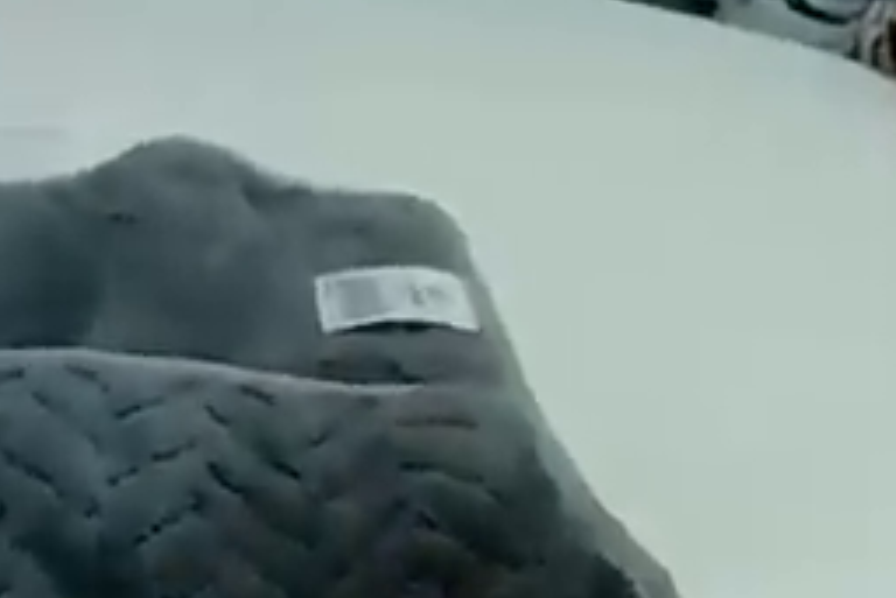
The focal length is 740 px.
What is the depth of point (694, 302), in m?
0.288
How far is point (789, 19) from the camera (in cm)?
122.0
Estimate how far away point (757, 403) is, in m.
0.240
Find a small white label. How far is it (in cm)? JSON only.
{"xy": [358, 299], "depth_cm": 22.8}
